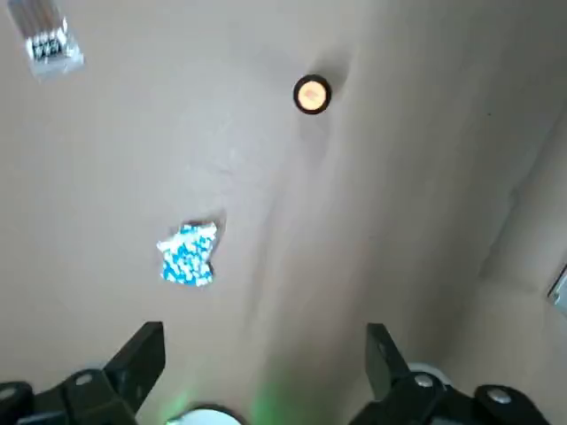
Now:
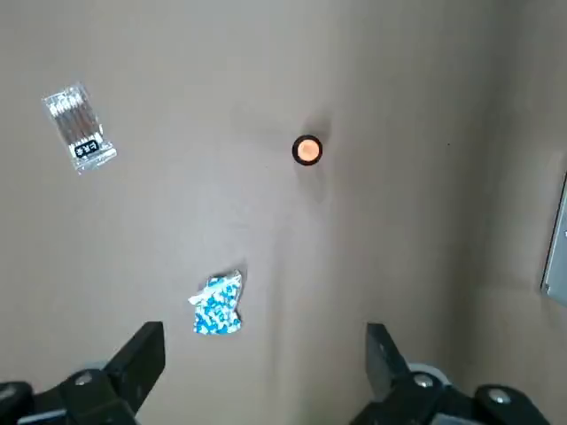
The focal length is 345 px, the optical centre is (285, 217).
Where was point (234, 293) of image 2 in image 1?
[207, 245]
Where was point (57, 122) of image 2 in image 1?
[10, 8]
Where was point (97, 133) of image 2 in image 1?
[59, 29]
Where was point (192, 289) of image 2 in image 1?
[163, 232]
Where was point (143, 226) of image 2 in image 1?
[113, 154]
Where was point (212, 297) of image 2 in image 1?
[183, 246]
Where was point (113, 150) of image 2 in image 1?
[80, 58]
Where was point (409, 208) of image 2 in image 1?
[424, 183]
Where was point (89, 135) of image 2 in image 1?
[50, 30]
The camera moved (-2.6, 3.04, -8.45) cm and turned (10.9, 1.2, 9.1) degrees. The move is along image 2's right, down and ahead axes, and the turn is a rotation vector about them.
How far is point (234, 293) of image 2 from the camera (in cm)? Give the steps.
In image 1: (207, 245)
Lens distortion: small
Corrected for the turn = (207, 245) rotated by (-10.9, -1.2, -9.1) degrees = (207, 326)
Disparity in y = 326 − 293 = 33 px
Pixels from centre = 326 − 217 = 109 px
Depth = (focal length × move down − pixels from centre × move ahead) / disparity = (345 × 3.04 − 109 × (-8.45)) / 33 = (1048.8 − (-921.05)) / 33 = 1969.85 / 33 = 59.7 cm
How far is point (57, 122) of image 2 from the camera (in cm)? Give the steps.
In image 1: (10, 8)
Lens distortion: small
Corrected for the turn = (10, 8) rotated by (-10.9, -1.2, -9.1) degrees = (-3, 128)
Disparity in x = -3 − 57 = -60 px
Pixels from centre = -3 − 285 = -288 px
Depth = (focal length × move right − pixels from centre × move ahead) / disparity = (345 × (-2.6) − (-288) × (-8.45)) / (-60) = (-897 − 2433.6) / (-60) = -3330.6 / (-60) = 55.5 cm
